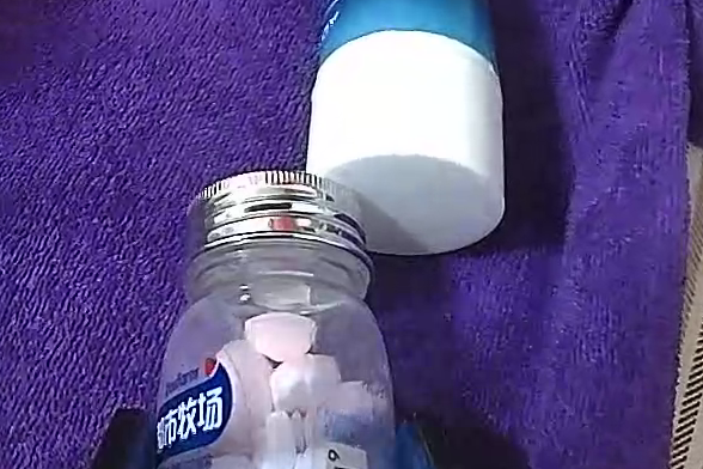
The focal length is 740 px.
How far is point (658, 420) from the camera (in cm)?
9.5
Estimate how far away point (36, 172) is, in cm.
15.2
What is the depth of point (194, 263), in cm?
11.6
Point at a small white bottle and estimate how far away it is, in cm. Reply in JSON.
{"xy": [404, 115], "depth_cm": 11.5}
